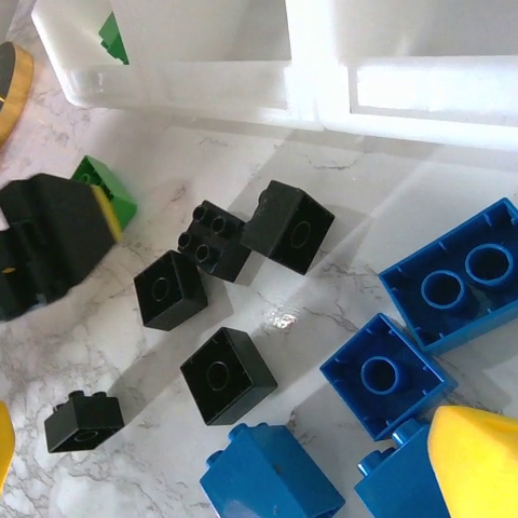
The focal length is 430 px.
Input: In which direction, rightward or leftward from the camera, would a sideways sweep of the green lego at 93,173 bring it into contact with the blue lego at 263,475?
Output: Rightward
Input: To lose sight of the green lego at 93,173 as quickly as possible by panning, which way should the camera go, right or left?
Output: Right
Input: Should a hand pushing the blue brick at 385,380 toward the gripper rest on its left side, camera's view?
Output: No
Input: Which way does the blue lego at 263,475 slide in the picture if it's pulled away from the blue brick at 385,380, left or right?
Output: Left
